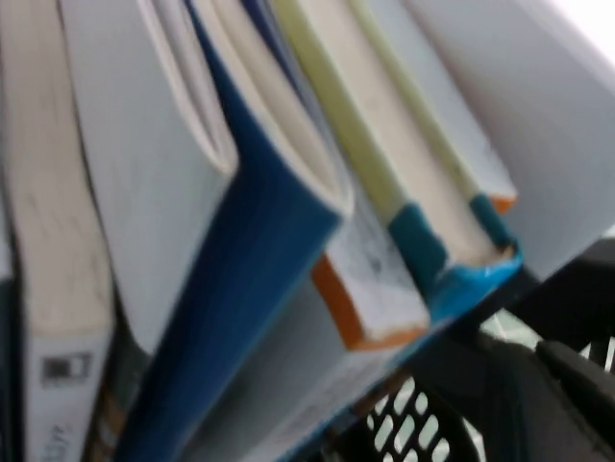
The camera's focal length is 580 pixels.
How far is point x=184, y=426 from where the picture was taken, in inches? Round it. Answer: approximately 6 inches
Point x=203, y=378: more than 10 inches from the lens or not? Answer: no
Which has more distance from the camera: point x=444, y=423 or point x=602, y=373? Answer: point x=444, y=423
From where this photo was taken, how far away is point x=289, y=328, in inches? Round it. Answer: approximately 5 inches
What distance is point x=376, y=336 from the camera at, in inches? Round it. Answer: approximately 4 inches
